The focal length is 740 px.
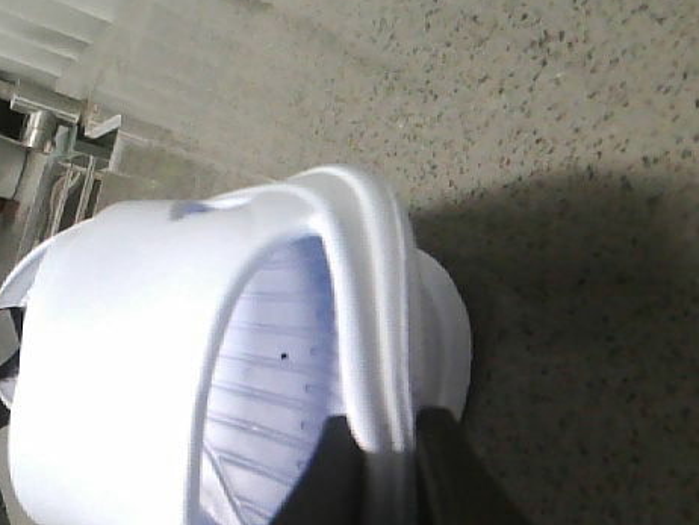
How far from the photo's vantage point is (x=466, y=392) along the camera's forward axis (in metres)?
0.228

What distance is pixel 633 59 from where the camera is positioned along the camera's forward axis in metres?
0.206

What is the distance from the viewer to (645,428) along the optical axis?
0.171m

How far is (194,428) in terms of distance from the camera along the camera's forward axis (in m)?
0.135

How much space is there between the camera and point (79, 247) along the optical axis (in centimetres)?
19.9

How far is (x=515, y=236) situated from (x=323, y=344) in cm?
8.8

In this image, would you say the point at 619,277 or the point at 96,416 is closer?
the point at 96,416

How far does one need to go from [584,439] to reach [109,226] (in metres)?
0.133

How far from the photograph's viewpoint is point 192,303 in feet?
0.472

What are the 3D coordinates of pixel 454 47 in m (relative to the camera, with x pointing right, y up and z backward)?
(0.041, 0.084, -0.288)

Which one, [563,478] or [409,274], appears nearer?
[409,274]

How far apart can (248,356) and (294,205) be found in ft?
0.180

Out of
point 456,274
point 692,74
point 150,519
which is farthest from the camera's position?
point 456,274

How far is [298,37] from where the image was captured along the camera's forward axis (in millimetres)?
438

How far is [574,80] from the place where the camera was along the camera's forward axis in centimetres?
22.5

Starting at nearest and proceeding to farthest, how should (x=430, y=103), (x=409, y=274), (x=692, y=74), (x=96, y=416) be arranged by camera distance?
(x=409, y=274) < (x=96, y=416) < (x=692, y=74) < (x=430, y=103)

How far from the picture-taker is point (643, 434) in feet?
0.561

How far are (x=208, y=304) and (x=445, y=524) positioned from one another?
73mm

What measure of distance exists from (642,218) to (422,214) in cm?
10.0

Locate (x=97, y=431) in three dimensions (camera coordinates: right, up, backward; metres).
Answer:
(-0.054, -0.037, -0.164)

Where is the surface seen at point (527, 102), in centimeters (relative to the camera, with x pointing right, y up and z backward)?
(5.8, 5.3, -24.2)

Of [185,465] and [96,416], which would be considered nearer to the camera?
[185,465]
